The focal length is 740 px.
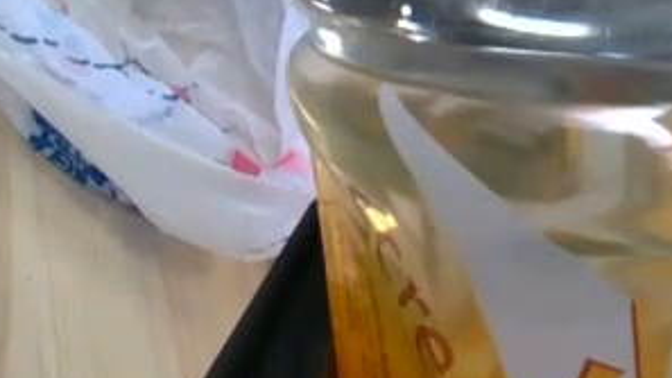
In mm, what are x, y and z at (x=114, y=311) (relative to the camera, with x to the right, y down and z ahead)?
(-84, 48, 305)

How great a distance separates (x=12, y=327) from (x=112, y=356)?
0.153 ft

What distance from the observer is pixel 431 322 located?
0.074 metres

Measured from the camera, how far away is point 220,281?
1.358 ft

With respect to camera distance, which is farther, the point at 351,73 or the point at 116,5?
the point at 116,5

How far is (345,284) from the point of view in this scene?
0.276 ft

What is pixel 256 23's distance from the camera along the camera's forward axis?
0.499 metres

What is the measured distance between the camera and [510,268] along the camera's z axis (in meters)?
0.070

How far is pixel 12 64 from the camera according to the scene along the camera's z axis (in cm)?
27.8

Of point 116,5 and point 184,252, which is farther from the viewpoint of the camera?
point 116,5

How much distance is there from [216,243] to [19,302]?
0.107 metres

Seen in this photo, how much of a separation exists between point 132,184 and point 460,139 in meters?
0.263

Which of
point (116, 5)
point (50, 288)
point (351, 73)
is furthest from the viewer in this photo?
point (116, 5)

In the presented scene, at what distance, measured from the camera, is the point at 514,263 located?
69mm

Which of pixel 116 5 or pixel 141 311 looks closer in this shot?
pixel 141 311

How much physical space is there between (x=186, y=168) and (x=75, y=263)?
5.4 centimetres

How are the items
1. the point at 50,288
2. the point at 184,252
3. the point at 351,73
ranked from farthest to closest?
the point at 184,252
the point at 50,288
the point at 351,73

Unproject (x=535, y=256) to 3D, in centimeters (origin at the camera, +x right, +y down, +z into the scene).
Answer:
(1.9, 0.6, 6.9)

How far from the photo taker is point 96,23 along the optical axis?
0.428 meters

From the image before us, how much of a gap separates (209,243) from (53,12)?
4.47 inches

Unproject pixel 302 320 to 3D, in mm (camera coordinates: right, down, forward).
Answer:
(-4, 17, 96)

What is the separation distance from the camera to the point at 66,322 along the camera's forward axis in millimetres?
276
